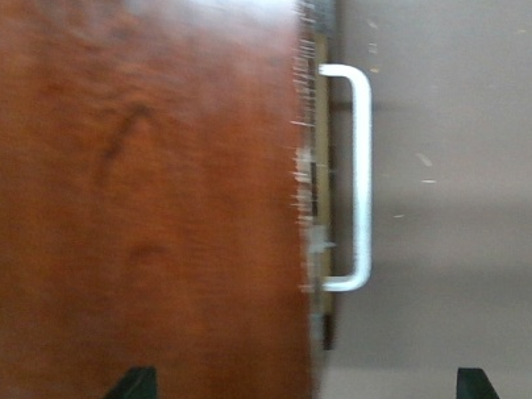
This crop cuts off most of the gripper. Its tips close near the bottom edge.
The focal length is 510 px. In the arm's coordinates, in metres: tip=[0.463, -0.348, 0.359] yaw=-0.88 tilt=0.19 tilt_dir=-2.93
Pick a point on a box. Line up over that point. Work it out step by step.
Box: pixel (125, 156)
Going straight down, the gripper lands at: (360, 157)
Offset right in the image ≈ -0.136 m
Offset up in the image ≈ 0.044 m
Image right, in the arm's axes = (cos(yaw), sin(yaw)) = (cos(-0.88), sin(-0.88)) = (0.637, -0.771)
Image up, in the arm's axes = (-sin(yaw), cos(yaw)) = (0.771, 0.637)
Move = offset right * image right + offset up * image up = -0.136 * (0.637, -0.771) + 0.044 * (0.771, 0.637) = (-0.053, 0.133) m
New position = tip + move = (0.463, -0.348) + (-0.053, 0.133) = (0.410, -0.215) m
Distance to move = sqrt((-0.053)^2 + 0.133^2) = 0.143 m
Lined up to begin with (within 0.02 m)? 0.143 >= 0.02, so no
